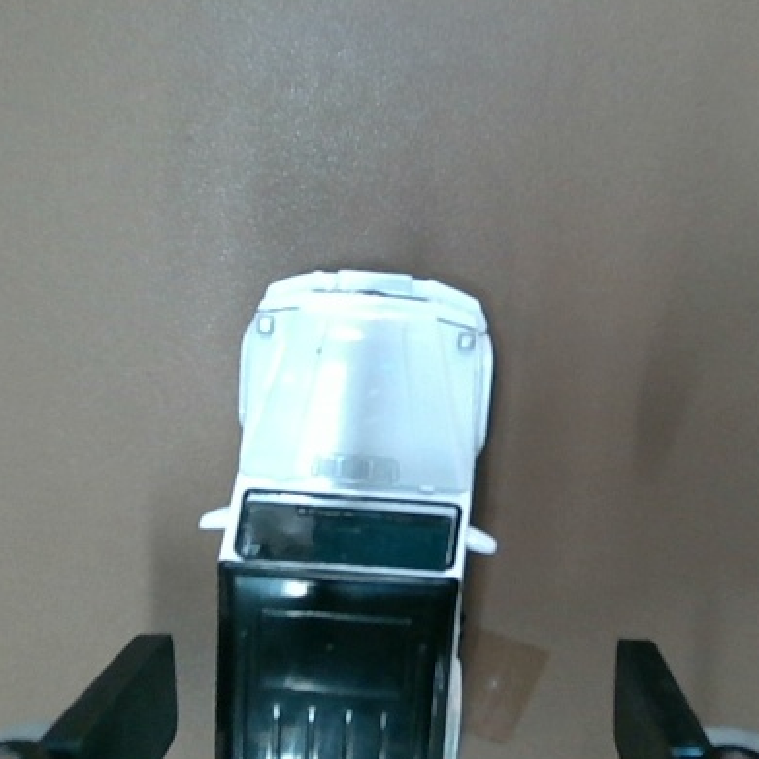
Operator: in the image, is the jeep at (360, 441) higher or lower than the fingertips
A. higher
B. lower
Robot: A
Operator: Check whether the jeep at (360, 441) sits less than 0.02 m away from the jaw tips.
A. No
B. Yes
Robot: A
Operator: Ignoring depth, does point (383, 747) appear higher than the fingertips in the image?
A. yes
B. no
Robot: B
